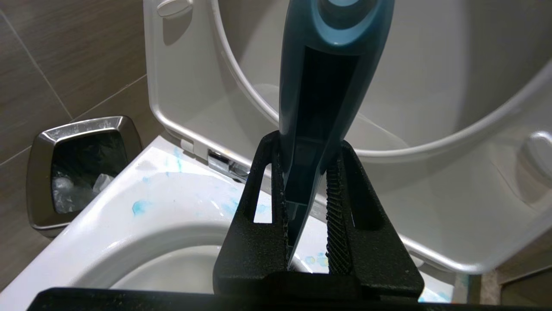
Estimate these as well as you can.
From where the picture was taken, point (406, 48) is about 20.9 cm away.
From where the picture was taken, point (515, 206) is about 21.1 cm away.
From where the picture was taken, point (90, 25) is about 51.7 cm away.
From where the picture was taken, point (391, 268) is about 7.1 cm away.
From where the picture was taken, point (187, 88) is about 29.6 cm away.
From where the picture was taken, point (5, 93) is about 45.4 cm away.
